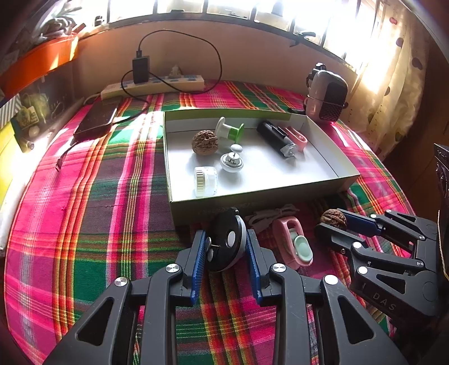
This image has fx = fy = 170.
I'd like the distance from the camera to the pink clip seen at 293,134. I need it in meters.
0.240 meters
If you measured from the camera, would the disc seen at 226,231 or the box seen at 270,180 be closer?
the disc
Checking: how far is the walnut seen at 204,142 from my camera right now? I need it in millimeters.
184 millimeters
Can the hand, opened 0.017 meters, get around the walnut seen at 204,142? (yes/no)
no
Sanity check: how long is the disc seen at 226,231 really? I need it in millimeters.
41 millimeters
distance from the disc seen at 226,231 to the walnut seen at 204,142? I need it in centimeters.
10.8 centimeters
